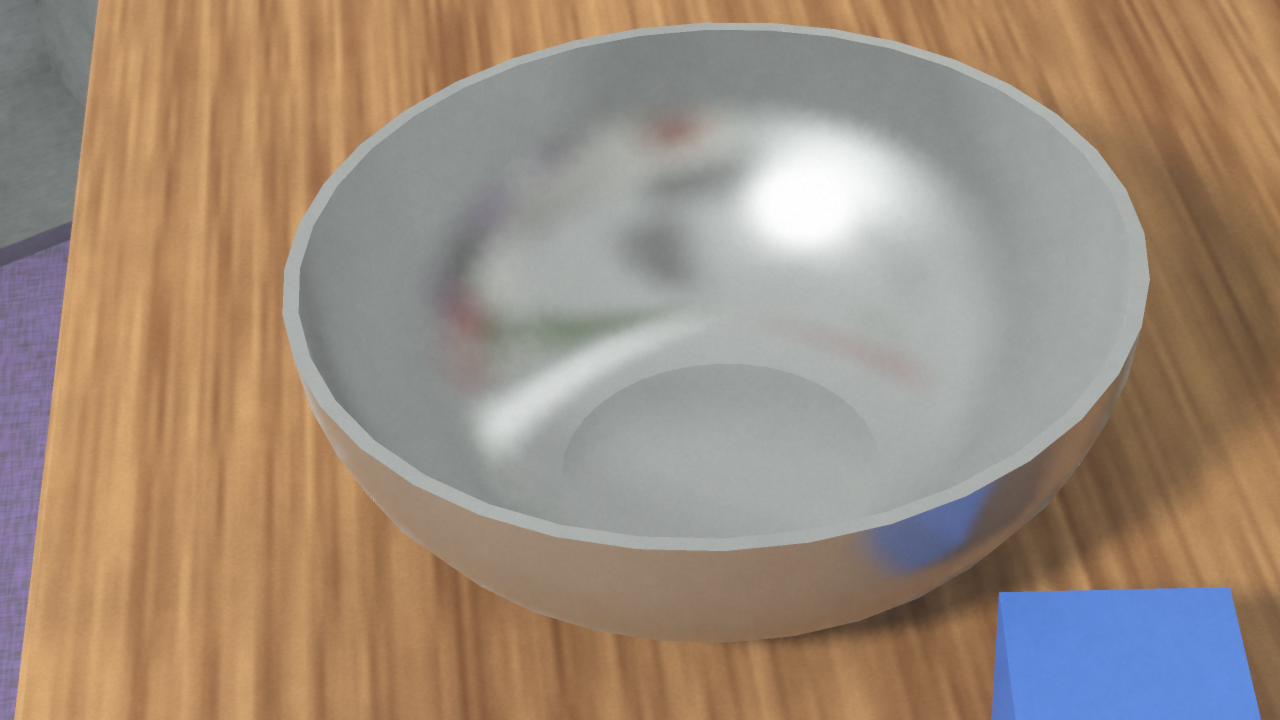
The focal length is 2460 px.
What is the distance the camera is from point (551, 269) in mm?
531

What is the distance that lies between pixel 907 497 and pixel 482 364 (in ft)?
0.309

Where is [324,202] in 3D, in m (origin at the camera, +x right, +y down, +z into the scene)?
(-0.062, -0.031, 0.485)

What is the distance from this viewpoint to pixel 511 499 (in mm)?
493

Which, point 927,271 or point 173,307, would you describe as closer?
point 927,271

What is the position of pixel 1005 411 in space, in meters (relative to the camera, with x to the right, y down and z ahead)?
(0.073, 0.010, 0.492)

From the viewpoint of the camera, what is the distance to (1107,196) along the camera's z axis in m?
0.476

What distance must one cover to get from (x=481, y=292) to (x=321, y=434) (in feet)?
0.149

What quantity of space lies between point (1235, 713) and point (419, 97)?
0.292 meters

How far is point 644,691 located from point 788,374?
91mm

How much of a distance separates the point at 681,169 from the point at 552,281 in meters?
0.038

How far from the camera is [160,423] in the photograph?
0.526 m

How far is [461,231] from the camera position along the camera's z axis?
0.521 meters

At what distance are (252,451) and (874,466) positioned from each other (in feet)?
0.429

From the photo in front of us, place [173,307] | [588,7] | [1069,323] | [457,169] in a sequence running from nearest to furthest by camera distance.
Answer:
[1069,323] < [457,169] < [173,307] < [588,7]

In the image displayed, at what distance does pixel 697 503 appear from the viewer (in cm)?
49.2

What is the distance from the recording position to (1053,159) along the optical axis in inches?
19.47

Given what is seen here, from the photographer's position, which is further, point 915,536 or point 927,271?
point 927,271

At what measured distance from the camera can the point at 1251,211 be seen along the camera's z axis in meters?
0.564

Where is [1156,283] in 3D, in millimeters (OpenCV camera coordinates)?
(115, -17, 546)

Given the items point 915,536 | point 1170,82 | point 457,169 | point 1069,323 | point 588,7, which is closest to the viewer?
point 915,536

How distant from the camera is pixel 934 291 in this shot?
0.519 metres

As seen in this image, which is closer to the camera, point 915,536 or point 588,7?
point 915,536
